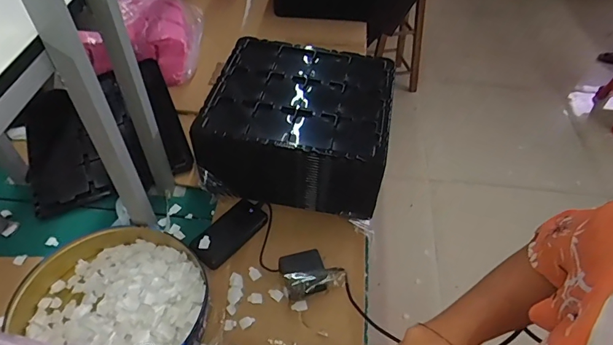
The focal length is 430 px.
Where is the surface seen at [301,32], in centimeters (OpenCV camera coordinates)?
(-1.6, -47.4, 145.2)

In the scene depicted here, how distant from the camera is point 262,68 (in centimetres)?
97.5

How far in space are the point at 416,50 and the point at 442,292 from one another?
4.044 ft

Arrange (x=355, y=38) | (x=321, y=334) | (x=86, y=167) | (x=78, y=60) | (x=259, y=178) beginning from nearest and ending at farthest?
(x=78, y=60)
(x=321, y=334)
(x=259, y=178)
(x=86, y=167)
(x=355, y=38)

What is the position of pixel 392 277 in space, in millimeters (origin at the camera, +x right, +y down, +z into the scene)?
(323, 395, 1621)

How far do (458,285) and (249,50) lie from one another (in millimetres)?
1158

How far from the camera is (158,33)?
1152 millimetres

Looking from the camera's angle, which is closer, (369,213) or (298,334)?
(298,334)

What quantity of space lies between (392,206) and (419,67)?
0.883 m

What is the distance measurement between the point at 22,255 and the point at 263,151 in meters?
0.514

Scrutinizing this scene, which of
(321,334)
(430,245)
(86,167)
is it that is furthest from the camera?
(430,245)

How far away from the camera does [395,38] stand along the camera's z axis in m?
2.237

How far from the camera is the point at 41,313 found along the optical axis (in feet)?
2.425

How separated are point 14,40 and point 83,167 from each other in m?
0.539

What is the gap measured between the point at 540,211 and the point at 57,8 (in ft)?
6.187

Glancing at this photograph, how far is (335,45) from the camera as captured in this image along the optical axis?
1415 millimetres

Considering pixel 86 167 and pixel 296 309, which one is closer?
pixel 296 309

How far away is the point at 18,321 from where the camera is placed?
0.730 m

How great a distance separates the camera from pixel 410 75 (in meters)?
2.375

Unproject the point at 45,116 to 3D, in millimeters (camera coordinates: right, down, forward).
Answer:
(-643, -139, 1060)

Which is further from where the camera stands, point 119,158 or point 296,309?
point 296,309

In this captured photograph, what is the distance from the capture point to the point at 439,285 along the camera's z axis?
1598 millimetres

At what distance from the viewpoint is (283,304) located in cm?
78.7
